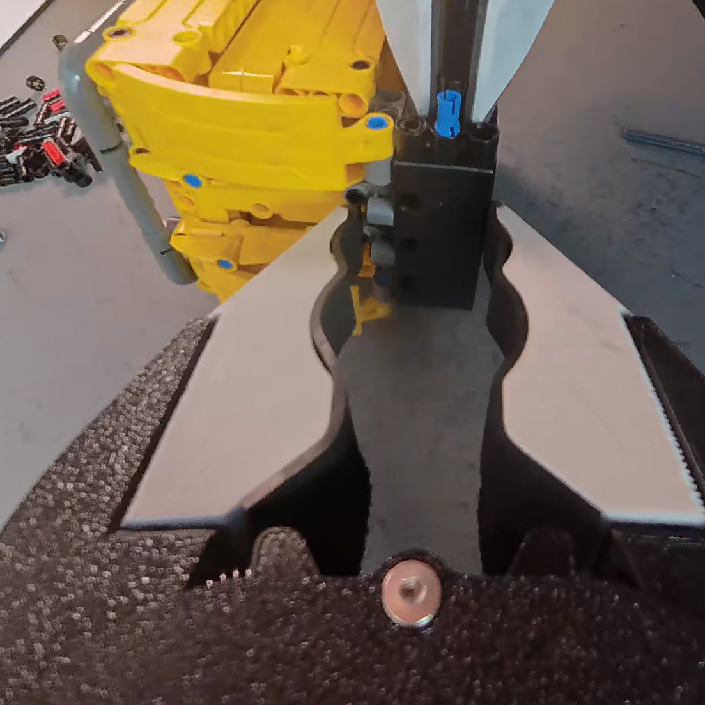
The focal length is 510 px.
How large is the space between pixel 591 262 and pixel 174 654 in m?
0.182

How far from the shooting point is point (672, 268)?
17.9cm

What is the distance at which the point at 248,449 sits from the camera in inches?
3.02

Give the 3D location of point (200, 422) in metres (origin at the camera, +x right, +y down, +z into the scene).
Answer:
(-0.021, 0.009, 0.081)

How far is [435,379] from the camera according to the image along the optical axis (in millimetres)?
185

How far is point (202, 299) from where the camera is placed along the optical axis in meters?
0.217

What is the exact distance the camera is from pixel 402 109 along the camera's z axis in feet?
0.374

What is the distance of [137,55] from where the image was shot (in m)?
0.116

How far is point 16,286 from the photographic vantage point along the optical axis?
237mm

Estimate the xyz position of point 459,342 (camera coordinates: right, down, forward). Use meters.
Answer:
(0.041, -0.005, 0.188)

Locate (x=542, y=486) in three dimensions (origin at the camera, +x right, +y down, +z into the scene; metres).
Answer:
(0.026, 0.017, 0.069)

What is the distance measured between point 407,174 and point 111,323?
6.04 inches

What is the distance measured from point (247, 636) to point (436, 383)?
135mm

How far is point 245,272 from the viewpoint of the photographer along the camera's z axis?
6.25 inches

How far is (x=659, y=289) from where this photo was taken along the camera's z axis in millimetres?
178
